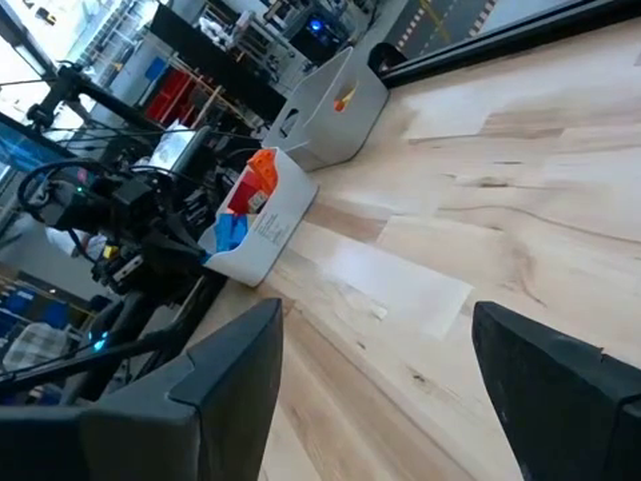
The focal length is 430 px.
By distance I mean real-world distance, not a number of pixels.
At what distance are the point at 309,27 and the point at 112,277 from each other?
4.461 metres

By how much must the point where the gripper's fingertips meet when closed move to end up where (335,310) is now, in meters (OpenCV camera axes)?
(0.000, 0.048, 0.310)

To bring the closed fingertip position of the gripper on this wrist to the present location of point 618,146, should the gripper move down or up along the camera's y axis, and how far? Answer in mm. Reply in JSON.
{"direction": "up", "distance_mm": 77}

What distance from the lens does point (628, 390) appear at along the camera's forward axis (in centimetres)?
5.9

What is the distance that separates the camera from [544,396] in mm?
73

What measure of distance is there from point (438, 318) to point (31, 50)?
405.9 cm

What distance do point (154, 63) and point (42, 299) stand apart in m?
2.506

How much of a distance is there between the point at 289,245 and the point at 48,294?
173.93 inches

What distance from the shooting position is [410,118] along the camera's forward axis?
51.1cm

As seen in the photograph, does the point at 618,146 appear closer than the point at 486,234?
Yes

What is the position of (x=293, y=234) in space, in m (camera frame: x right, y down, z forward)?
(-0.038, -0.008, 0.618)

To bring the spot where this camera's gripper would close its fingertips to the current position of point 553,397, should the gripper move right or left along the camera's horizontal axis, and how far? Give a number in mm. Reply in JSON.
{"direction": "right", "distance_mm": 24}

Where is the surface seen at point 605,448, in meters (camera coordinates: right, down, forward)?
(0.040, 0.029, 0.059)

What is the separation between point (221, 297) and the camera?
73.9 cm

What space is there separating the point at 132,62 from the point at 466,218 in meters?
4.643

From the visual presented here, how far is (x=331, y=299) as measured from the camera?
43.4 centimetres

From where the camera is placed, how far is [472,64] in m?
0.459

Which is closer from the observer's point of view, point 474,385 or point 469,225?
point 474,385

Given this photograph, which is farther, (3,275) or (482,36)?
(3,275)

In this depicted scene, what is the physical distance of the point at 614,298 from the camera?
21.0 centimetres

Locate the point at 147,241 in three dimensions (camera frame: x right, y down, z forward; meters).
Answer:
(-0.230, 0.001, 0.585)

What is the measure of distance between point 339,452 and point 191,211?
1.451ft

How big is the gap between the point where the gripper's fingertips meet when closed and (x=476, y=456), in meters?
0.166

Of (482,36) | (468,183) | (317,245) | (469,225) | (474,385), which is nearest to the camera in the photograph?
(474,385)

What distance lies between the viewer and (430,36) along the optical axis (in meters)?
3.055

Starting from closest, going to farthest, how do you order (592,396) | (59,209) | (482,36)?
1. (592,396)
2. (482,36)
3. (59,209)

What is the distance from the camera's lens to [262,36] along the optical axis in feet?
14.794
